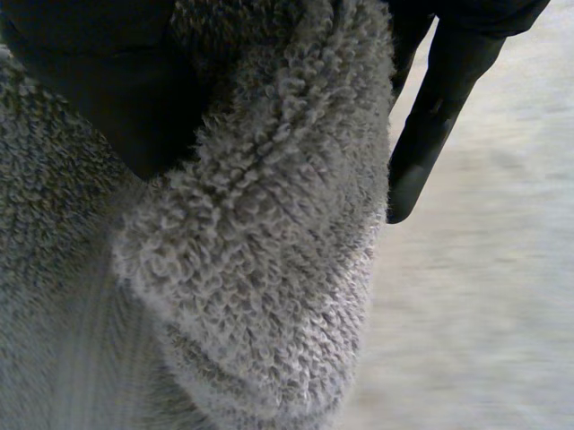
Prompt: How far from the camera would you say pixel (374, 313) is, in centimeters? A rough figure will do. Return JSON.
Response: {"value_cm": 52}

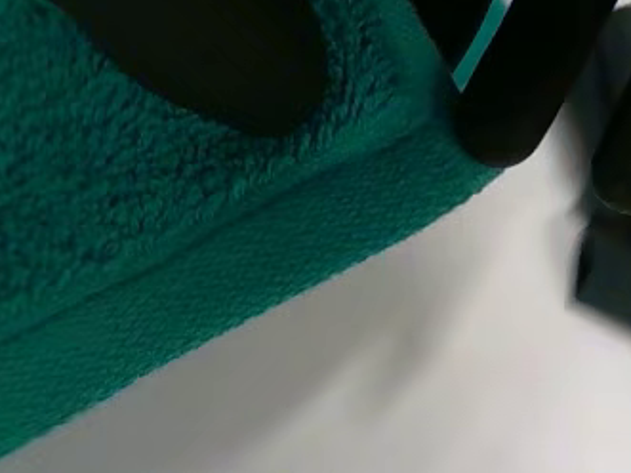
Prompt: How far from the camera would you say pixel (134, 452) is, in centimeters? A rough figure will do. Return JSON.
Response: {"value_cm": 17}

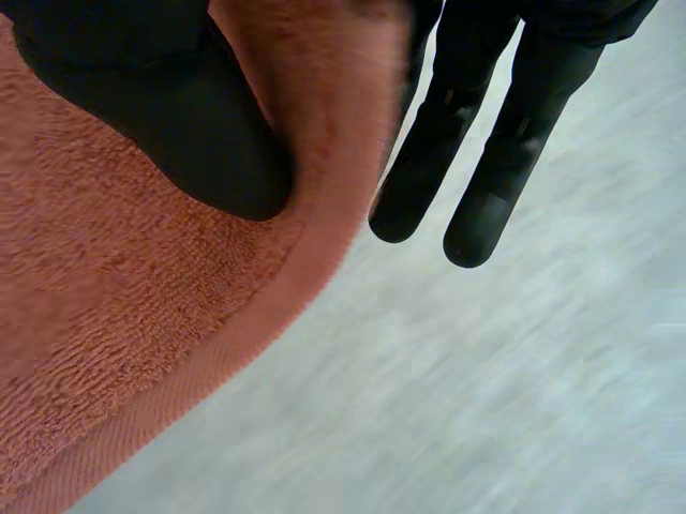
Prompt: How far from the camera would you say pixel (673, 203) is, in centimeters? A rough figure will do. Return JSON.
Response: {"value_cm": 72}

